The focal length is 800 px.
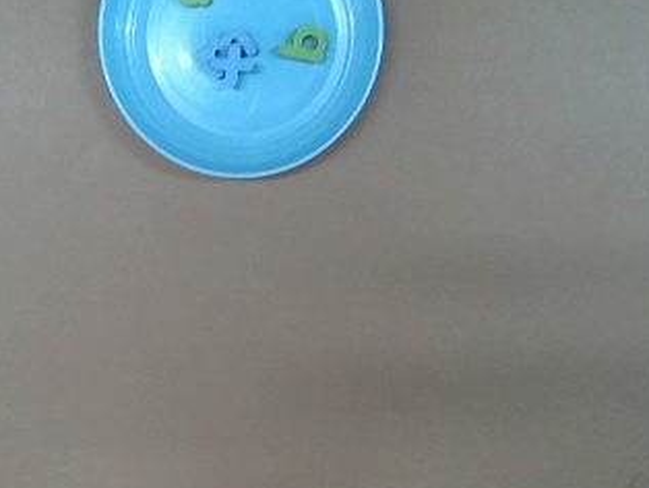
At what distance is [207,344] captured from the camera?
61.0 centimetres

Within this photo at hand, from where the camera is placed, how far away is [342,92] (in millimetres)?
588

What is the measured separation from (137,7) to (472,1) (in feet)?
0.792

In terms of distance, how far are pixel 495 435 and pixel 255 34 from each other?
358 mm

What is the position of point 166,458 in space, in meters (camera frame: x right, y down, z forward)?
(-0.125, 0.169, 0.615)

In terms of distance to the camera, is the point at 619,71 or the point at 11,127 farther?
the point at 619,71

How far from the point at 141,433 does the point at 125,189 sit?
19.1cm

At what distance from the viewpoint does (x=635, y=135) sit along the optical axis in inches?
24.96

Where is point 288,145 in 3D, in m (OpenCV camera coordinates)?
(-0.028, -0.070, 0.586)

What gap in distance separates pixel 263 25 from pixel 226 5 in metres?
0.030

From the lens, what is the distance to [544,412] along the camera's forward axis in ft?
2.125

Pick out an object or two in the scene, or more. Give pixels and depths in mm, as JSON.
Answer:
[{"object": "blue plate", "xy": [170, 102], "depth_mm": 579}]

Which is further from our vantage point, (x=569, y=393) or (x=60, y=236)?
(x=569, y=393)

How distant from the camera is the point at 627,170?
2.087 feet

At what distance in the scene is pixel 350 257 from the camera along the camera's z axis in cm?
61.7

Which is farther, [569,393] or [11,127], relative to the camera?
[569,393]

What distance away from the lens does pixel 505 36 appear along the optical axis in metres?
0.614

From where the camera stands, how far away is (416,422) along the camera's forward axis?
2.087 feet
